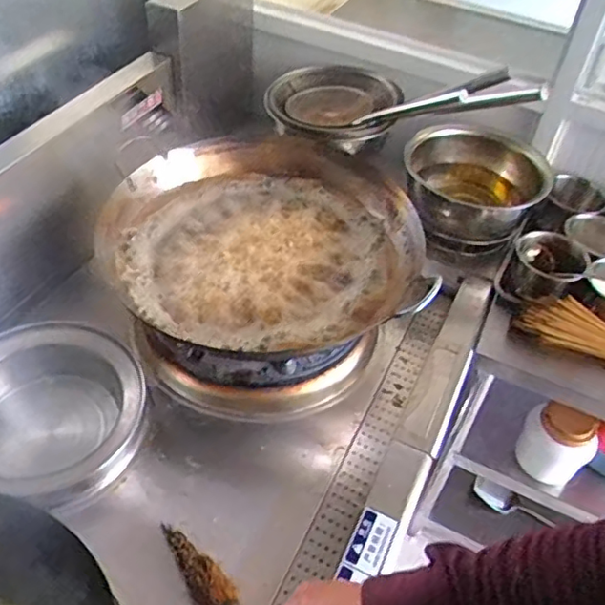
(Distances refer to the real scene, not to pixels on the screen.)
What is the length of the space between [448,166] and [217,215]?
531mm

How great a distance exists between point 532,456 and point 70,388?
0.893 m

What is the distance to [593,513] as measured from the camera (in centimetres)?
127.6

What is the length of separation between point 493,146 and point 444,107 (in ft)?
0.712

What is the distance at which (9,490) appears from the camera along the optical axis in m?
0.851

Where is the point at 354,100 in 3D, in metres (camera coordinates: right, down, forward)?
(0.115, -0.447, 1.380)

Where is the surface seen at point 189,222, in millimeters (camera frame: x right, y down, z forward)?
(-199, -140, 1096)

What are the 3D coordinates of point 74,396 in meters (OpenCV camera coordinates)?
(-0.361, 0.149, 0.987)

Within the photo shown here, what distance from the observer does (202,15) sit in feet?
4.413

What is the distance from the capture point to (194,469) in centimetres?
93.4

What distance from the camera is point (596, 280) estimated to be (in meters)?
1.118

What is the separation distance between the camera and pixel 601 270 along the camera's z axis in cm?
112.2

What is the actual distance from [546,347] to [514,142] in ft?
1.468

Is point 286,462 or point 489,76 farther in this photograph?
point 489,76

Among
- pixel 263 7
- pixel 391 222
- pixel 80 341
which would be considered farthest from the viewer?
pixel 263 7

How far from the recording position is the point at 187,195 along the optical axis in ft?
3.651

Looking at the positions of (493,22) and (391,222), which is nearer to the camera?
(391,222)

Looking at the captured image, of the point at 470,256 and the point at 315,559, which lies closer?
the point at 315,559

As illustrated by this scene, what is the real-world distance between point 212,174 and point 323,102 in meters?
0.387

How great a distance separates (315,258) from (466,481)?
2.562ft

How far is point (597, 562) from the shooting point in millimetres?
465

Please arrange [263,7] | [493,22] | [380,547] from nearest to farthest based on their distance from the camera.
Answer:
[380,547] < [263,7] < [493,22]

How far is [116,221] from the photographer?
1.040 m
